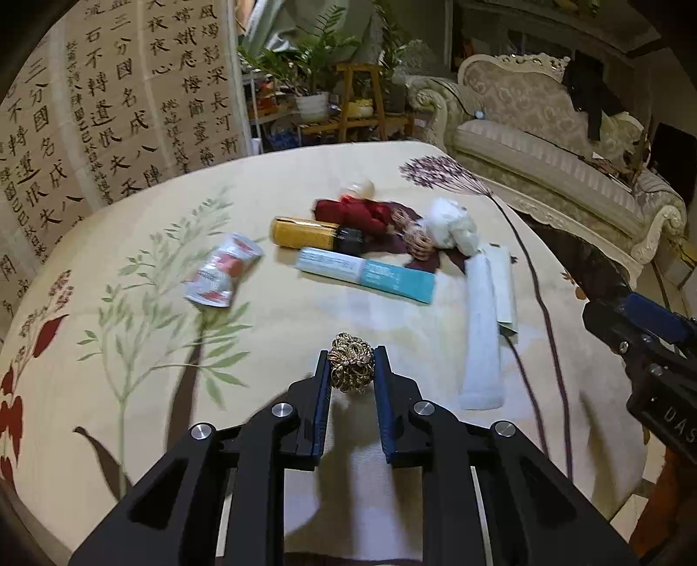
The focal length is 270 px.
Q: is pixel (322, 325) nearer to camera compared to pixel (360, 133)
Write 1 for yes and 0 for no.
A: 1
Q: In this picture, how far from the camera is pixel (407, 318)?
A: 15.9cm
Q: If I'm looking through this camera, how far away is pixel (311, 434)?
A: 6.9cm
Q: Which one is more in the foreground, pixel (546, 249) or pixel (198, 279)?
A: pixel (198, 279)
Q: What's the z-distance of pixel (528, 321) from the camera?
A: 15.2cm
